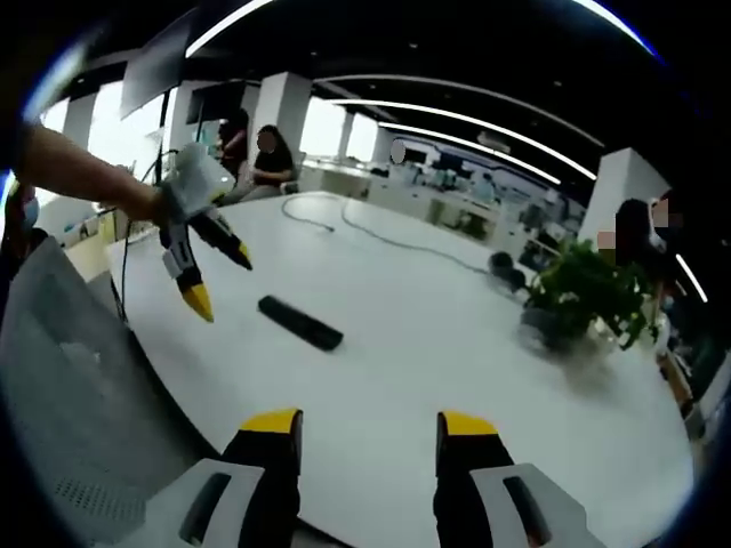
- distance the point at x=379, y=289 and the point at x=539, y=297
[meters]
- around 0.406 m
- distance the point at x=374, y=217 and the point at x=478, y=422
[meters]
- around 0.995 m
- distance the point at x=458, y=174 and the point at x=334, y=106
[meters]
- around 3.232 m
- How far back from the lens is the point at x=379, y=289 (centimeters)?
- around 49.7 cm
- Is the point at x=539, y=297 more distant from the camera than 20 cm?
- yes
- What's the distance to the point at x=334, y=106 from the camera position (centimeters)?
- around 422.9 cm
